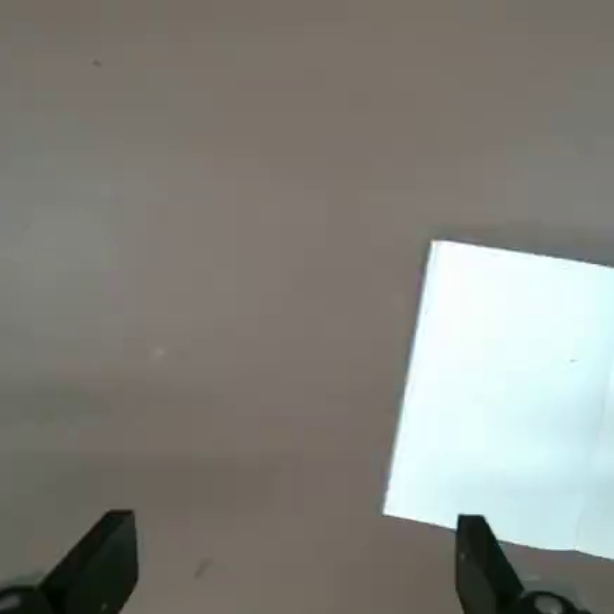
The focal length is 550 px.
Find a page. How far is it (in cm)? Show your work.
Location: (499, 427)
Edge pixels: (407, 376), (601, 412)
Size in the image = √((601 - 407)² + (412 - 376)²) = 197 px
Real size ≈ 14.3 cm
Distance = focal length × real size / size in the image = 550 × 14.3 / 197 = 39.9 cm
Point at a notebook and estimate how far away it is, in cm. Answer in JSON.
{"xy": [589, 408], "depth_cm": 39.7}
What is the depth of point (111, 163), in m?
0.416
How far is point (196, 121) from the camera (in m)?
0.410
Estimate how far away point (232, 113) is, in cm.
40.8
